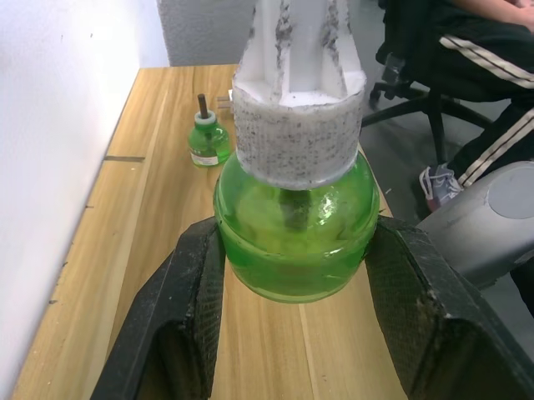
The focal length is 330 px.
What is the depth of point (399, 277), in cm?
7.1
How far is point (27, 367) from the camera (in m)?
0.215
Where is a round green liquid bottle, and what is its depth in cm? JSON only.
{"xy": [295, 245], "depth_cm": 7.6}
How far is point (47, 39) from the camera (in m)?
0.284
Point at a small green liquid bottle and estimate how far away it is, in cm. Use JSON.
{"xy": [210, 150], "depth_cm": 33.5}
